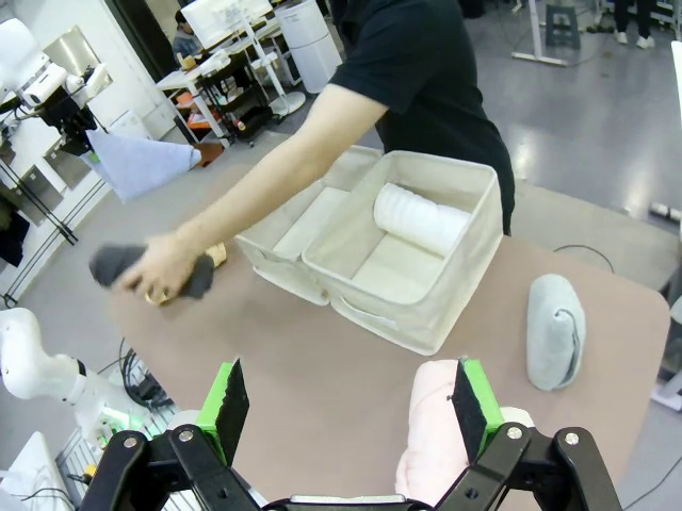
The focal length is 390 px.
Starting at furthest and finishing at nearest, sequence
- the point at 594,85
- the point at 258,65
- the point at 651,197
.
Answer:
the point at 258,65, the point at 594,85, the point at 651,197

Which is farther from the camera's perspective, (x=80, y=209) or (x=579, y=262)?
(x=80, y=209)

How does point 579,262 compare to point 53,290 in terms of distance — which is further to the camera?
point 53,290

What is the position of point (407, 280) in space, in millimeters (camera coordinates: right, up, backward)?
(117, -27, -672)

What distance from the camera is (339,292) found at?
0.58 meters

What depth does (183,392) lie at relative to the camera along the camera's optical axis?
689mm

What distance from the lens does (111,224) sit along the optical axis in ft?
10.44

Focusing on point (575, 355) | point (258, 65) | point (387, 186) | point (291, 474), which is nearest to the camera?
point (575, 355)

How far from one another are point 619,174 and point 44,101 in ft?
7.75

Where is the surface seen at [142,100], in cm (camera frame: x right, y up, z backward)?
(-221.2, 183.3, -366.3)

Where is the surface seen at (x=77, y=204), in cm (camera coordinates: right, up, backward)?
(-283.7, 64.8, -347.2)

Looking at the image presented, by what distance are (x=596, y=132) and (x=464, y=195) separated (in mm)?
1978

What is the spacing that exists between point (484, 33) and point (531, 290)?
11.791 ft

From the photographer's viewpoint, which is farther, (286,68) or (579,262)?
(286,68)

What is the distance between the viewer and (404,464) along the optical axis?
1.459ft

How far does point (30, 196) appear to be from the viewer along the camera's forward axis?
3.03 m

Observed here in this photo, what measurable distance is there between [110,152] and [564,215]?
6.109ft

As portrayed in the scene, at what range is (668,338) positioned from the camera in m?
0.90

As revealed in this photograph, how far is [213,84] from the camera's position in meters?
2.65

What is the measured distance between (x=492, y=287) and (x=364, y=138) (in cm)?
215.8

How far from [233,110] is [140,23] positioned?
191.0cm

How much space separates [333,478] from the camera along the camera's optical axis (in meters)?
0.51

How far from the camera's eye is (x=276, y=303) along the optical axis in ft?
2.44
